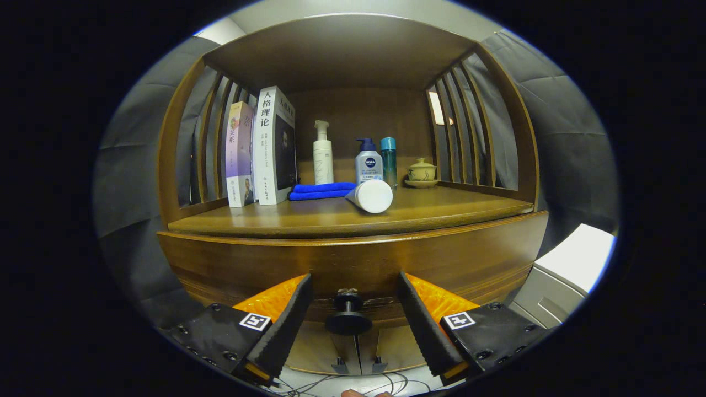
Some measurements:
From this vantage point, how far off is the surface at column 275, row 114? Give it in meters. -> 0.271 m
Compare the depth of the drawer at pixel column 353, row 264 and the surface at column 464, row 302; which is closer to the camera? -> the surface at column 464, row 302
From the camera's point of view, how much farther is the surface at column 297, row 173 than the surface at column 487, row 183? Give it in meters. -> 0.183 m
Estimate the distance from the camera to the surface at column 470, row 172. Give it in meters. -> 0.345 m
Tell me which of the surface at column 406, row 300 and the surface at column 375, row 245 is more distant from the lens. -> the surface at column 375, row 245
